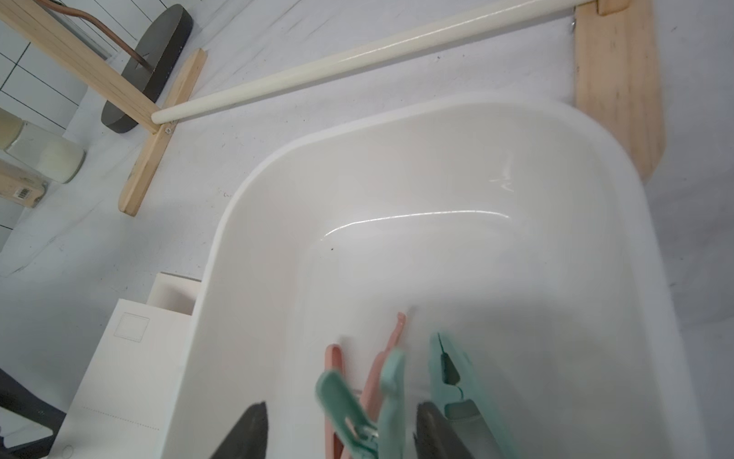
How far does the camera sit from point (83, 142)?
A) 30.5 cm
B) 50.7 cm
B
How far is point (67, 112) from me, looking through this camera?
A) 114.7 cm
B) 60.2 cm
B
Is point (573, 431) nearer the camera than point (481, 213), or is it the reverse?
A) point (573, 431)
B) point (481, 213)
A
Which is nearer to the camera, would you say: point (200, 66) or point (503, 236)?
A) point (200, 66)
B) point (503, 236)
B
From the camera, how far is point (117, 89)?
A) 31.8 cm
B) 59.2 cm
A
